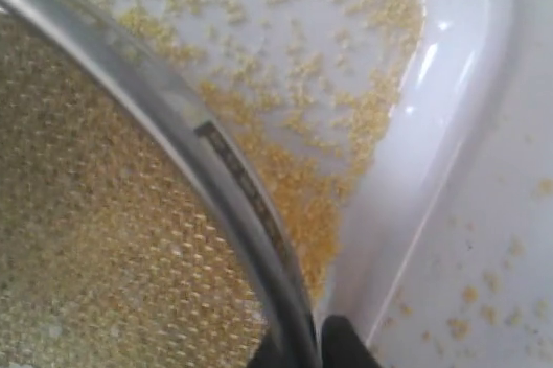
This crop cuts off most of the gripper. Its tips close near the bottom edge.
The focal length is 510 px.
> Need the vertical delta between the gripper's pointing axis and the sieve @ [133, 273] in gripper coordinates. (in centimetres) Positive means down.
-1.8
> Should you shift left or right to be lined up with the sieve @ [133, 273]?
left
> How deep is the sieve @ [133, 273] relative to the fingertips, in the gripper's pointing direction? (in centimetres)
1.3
